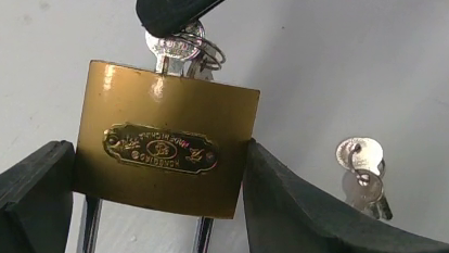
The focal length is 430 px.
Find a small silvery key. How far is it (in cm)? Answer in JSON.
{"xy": [358, 154], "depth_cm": 22.7}
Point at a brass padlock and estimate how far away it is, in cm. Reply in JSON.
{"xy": [163, 140], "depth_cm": 13.5}
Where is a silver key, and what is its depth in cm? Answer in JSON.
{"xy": [172, 51], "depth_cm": 14.0}
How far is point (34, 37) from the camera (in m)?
0.308
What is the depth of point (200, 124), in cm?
13.5
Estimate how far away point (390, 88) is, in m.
0.234
